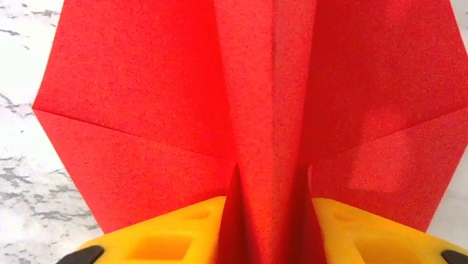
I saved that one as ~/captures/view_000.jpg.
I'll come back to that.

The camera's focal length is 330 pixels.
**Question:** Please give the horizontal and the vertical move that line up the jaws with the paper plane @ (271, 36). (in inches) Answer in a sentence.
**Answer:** For a straight-on approach to the paper plane @ (271, 36), shift the end effector 0.0 inches left and 2.1 inches up.

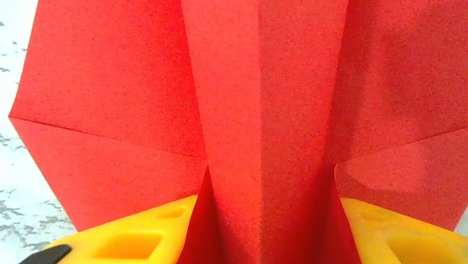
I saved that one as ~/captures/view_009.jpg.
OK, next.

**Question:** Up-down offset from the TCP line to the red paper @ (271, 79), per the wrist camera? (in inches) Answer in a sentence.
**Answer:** On the wrist cam picture, the red paper @ (271, 79) is away from where the fingers aim, vertically, by 1.9 inches up.

